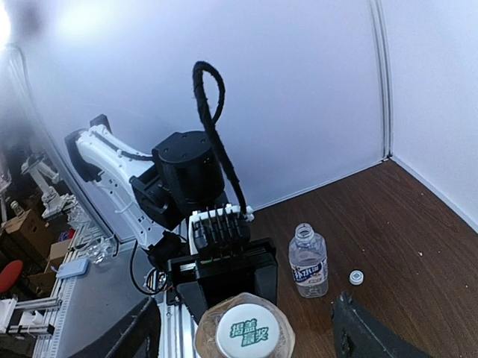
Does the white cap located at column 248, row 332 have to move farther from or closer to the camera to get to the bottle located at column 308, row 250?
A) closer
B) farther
B
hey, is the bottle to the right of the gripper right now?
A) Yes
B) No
A
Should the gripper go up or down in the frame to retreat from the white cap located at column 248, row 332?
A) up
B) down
A
